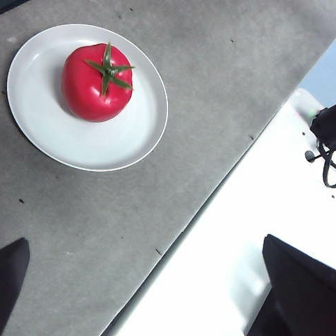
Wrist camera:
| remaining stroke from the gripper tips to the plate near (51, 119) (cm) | 24.9 |
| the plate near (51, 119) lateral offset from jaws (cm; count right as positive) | -10.9 |
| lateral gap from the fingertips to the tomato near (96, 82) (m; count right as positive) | -0.052 |
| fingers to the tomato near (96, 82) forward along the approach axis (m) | 0.226 |
